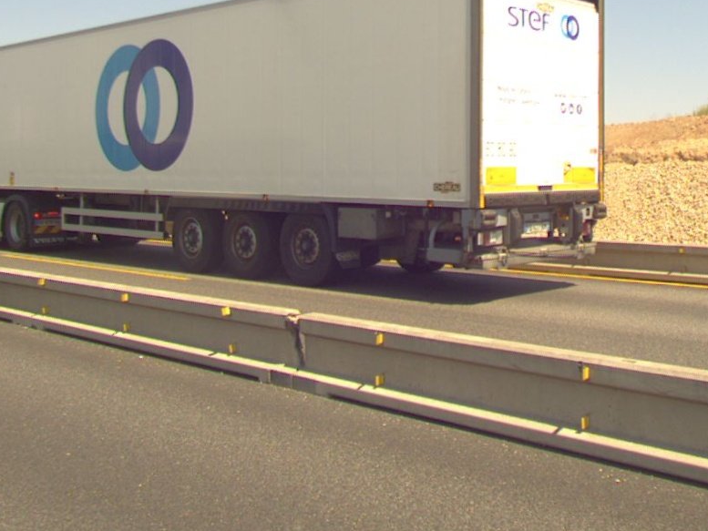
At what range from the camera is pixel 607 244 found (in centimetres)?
1066

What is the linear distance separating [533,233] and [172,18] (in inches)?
270

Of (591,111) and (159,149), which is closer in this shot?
(591,111)

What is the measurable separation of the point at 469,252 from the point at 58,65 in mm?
9379

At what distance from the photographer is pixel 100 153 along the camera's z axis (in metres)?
15.4

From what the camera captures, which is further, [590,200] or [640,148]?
[640,148]

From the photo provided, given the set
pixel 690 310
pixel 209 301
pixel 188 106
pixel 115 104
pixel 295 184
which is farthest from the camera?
pixel 115 104

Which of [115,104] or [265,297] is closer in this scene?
[265,297]

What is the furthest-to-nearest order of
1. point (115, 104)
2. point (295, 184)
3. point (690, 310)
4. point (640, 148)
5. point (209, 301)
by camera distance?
point (115, 104) > point (295, 184) > point (209, 301) > point (640, 148) > point (690, 310)

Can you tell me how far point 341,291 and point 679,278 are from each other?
14.5 feet

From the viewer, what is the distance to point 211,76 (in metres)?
13.0

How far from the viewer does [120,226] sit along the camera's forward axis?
16.3m

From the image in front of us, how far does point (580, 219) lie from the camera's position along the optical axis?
9.43 m

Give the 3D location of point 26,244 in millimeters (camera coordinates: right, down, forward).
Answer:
(-6045, -419, 17521)

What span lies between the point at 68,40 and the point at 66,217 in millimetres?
3095

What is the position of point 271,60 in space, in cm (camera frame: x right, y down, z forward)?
(-109, -264, 1198)

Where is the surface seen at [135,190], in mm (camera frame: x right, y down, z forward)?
(-3449, -1168, 14714)

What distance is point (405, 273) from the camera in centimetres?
1092

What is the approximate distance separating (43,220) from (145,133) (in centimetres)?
385

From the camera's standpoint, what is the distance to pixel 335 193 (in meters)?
11.3

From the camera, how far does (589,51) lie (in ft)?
30.9

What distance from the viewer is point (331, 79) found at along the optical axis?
36.7 ft

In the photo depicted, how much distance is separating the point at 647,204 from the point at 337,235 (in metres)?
3.80
